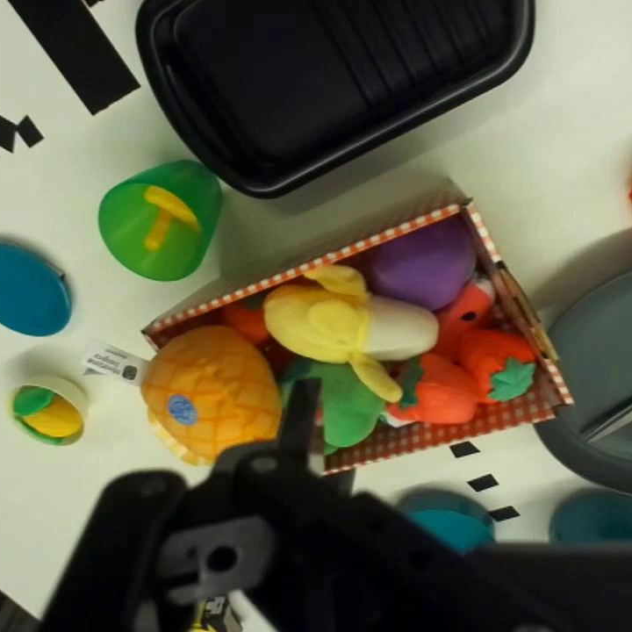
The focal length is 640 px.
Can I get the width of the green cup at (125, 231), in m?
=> 0.089
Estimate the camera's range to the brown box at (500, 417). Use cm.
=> 47.5
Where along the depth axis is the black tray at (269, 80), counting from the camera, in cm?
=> 45.6
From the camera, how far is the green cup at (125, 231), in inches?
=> 18.1
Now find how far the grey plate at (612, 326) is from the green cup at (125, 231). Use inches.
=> 15.1
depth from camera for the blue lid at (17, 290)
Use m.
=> 0.594
